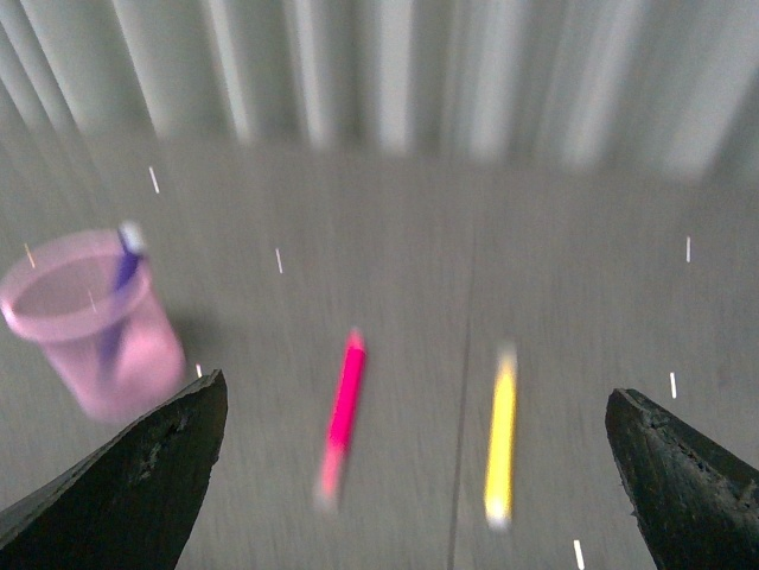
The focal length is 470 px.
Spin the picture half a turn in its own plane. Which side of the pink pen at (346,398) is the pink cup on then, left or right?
right
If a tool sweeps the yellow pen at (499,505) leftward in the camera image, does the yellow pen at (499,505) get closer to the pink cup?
yes
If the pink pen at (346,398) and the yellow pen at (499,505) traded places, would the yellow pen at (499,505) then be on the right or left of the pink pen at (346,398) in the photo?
left
